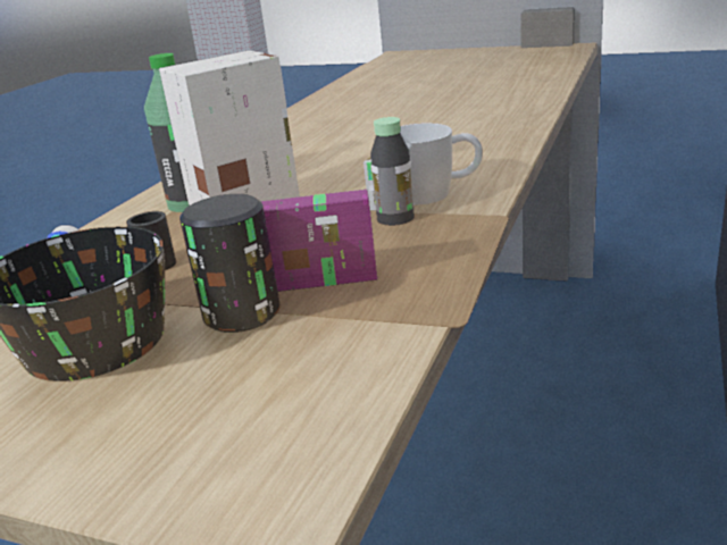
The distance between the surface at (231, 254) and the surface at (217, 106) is 279 mm.
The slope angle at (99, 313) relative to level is 81°.
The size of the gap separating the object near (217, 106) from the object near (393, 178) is 117 mm.
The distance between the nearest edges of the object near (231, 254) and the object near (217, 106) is 185 mm.
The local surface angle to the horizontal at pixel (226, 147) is 90°.
